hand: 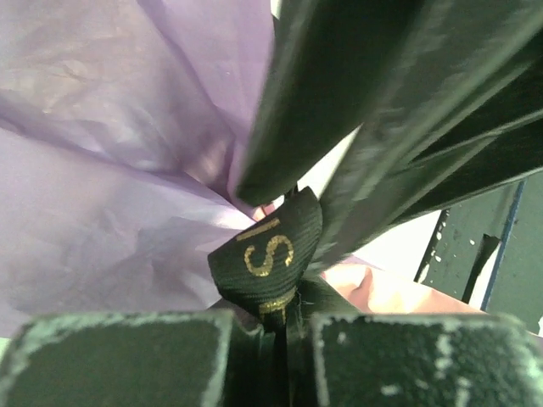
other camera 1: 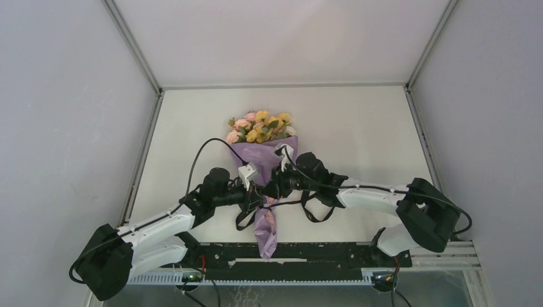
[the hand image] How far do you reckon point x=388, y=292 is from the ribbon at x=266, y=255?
10.6 cm
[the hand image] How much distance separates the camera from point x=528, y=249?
29.7 cm
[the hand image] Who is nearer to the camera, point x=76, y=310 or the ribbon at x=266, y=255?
The ribbon at x=266, y=255
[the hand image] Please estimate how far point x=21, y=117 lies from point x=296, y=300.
13.5 cm
